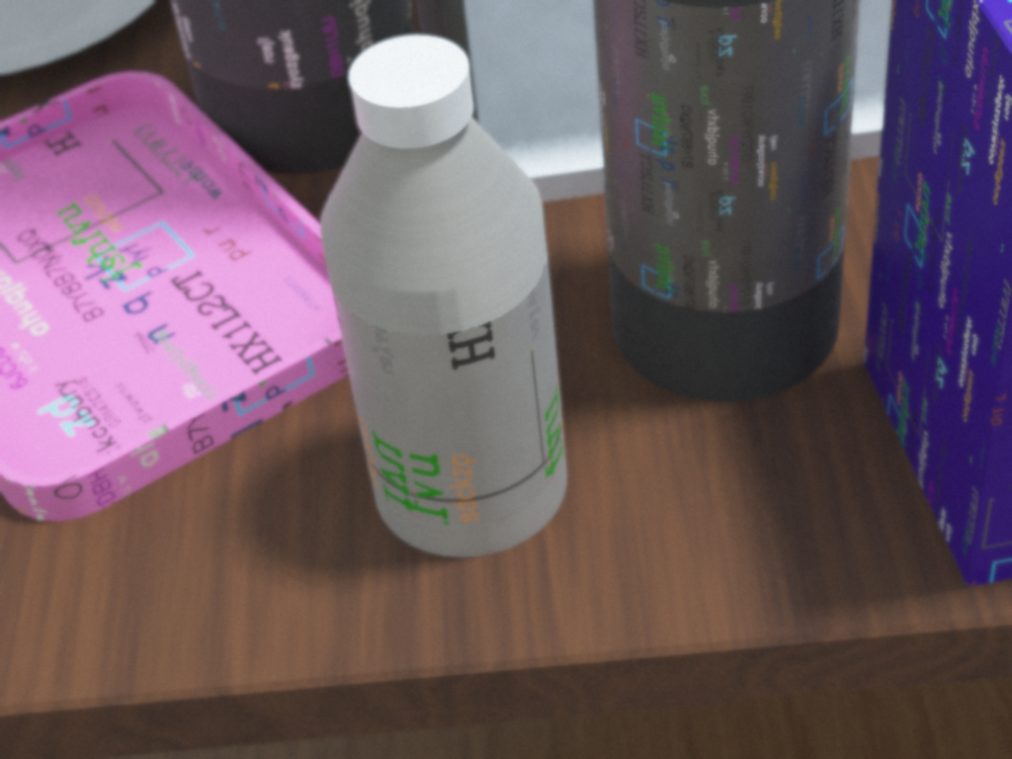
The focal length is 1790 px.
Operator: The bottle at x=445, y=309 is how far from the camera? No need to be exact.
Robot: 47cm
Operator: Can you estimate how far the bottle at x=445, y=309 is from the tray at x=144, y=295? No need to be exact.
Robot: 20cm
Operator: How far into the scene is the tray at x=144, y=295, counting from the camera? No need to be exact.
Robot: 64cm
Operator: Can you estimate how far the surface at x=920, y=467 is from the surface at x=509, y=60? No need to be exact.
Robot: 25cm
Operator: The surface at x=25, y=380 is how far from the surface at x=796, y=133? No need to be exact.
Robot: 28cm
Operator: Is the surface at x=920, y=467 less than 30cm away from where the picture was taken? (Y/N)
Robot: N
